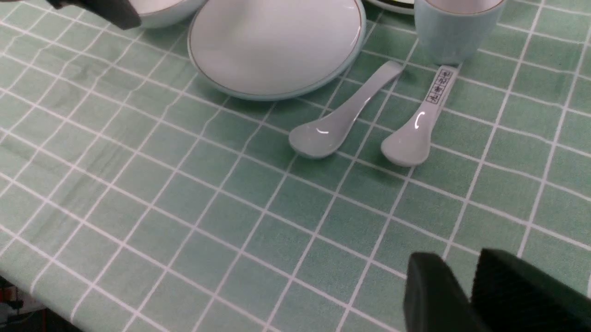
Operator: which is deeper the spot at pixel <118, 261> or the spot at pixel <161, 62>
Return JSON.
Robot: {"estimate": "spot at pixel <161, 62>"}
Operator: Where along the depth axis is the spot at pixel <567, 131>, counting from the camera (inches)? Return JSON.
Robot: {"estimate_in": 14.0}
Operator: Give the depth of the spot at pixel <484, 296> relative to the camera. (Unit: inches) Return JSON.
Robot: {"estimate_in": 4.4}
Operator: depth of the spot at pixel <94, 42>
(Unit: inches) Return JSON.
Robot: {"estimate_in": 18.9}
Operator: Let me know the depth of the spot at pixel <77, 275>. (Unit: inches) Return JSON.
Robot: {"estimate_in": 13.8}
